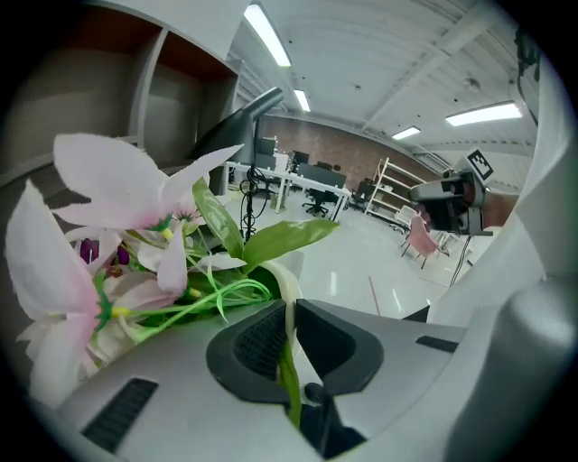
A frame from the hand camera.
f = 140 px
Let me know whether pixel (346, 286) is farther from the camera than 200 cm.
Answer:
No.
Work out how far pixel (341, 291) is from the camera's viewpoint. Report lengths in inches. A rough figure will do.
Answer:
54 in.
